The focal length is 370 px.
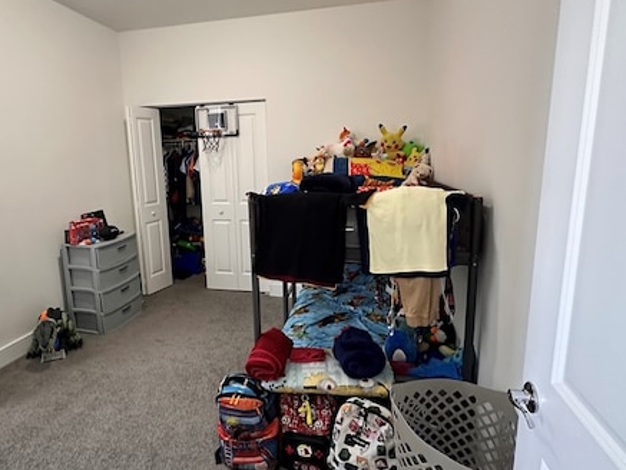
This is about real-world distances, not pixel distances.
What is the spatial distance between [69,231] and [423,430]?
2876 millimetres

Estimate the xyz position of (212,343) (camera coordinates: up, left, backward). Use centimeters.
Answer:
(-82, 78, -276)

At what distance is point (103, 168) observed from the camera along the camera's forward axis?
3.23m

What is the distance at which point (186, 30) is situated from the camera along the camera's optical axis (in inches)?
131

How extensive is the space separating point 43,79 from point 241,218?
206cm

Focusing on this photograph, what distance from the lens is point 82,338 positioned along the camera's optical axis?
2.72 meters

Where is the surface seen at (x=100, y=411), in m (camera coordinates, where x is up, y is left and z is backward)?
(-0.99, 1.20, -1.97)

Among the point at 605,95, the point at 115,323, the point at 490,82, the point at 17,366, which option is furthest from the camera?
the point at 115,323

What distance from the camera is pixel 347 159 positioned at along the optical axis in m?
2.89

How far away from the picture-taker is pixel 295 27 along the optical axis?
3.25 metres

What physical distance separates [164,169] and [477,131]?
3241 millimetres

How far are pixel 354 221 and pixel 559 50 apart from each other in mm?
1011

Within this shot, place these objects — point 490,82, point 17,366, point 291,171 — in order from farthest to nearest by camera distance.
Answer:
point 291,171
point 17,366
point 490,82

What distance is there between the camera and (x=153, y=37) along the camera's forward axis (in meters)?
3.36

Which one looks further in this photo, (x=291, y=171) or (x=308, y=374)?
(x=291, y=171)

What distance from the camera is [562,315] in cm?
77

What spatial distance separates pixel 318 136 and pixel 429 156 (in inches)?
39.5

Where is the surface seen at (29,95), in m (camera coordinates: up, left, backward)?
(1.05, 2.13, -2.45)

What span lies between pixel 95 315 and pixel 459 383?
8.83ft

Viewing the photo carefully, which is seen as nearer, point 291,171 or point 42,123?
point 42,123

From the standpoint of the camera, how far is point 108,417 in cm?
193

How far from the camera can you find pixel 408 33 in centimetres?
318

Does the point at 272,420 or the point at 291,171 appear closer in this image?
the point at 272,420
